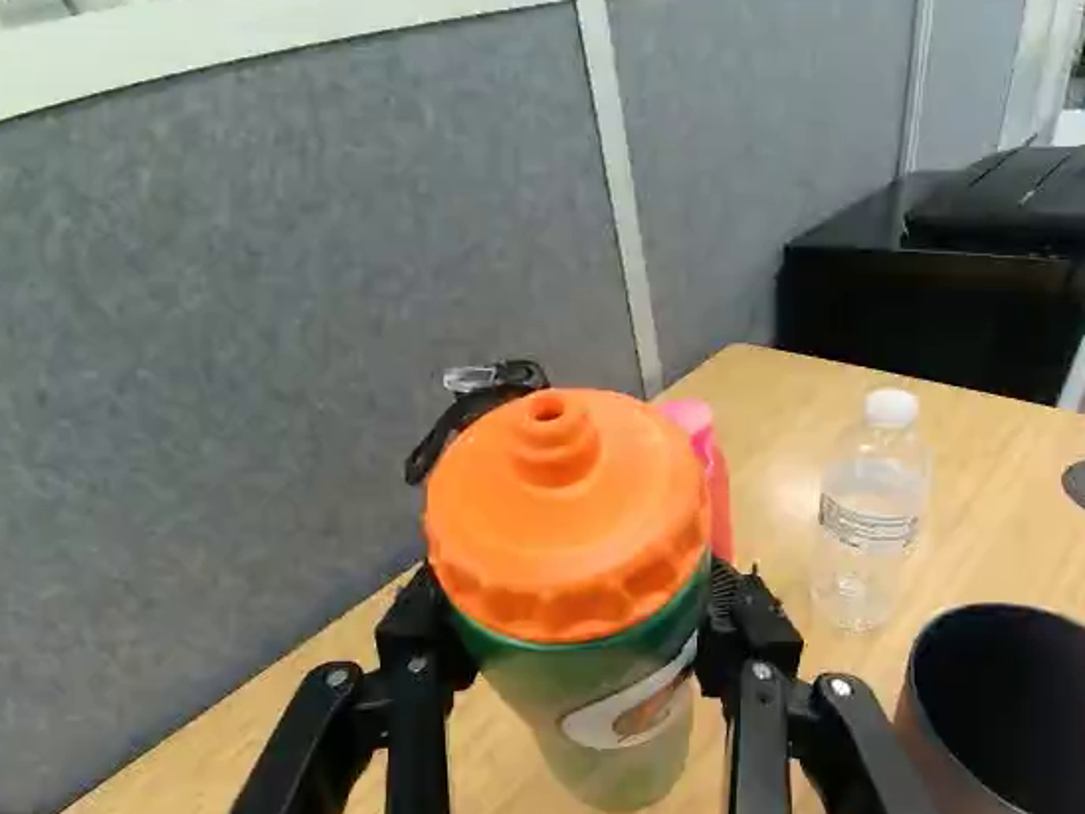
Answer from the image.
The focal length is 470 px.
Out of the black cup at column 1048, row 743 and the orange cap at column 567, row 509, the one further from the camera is the black cup.
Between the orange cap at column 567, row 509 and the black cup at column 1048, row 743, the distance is 11 in.
